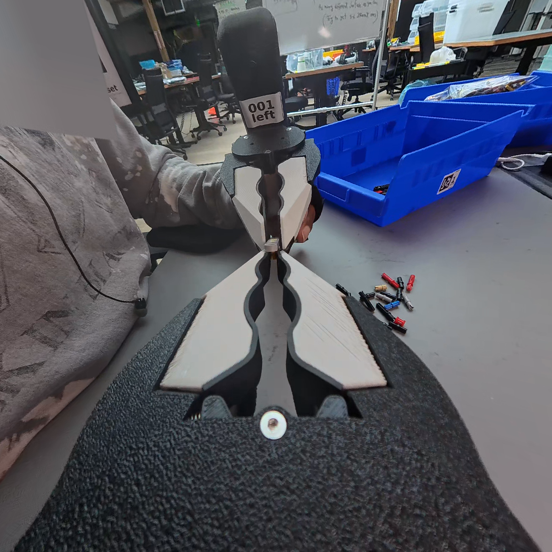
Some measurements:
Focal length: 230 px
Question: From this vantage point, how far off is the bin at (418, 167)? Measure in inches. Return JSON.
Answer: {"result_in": 11.4}

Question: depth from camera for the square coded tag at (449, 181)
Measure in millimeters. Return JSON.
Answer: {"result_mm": 359}

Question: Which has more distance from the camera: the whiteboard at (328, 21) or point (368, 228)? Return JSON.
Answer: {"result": "whiteboard at (328, 21)"}

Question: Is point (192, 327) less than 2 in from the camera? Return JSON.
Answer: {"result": false}

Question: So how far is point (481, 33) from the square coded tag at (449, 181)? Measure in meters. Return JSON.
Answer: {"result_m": 4.504}

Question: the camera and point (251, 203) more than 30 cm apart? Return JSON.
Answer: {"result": false}

